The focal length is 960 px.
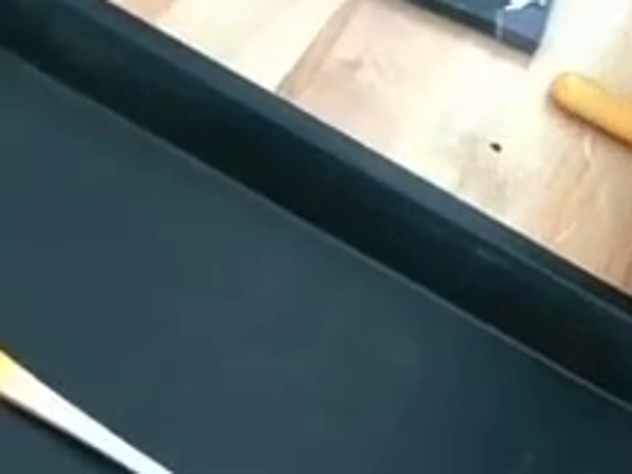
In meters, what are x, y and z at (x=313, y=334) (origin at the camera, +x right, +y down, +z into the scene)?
(0.000, 0.028, 0.268)

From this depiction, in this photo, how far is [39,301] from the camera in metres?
0.26

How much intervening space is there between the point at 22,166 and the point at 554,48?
0.670 feet

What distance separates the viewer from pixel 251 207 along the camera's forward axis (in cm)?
29.1

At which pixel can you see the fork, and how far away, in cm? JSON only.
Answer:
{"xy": [107, 443], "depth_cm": 23.4}

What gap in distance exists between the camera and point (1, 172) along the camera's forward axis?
0.28 meters

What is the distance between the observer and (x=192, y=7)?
34.1 cm

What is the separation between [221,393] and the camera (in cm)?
25.1

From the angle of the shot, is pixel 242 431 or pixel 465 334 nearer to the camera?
pixel 242 431

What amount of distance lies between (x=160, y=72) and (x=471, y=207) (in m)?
0.10

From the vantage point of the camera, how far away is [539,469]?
10.08 inches

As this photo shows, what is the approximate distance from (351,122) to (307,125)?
0.04 meters

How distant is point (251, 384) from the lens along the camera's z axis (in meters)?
0.25

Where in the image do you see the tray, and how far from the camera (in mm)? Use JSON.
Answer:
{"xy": [442, 322], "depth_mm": 280}

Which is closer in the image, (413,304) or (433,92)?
(413,304)

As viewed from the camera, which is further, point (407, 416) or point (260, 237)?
point (260, 237)

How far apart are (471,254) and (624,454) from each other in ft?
0.24

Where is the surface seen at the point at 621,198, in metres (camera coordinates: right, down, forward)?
(0.108, -0.013, 0.330)

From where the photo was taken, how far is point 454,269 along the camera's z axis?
0.28 metres
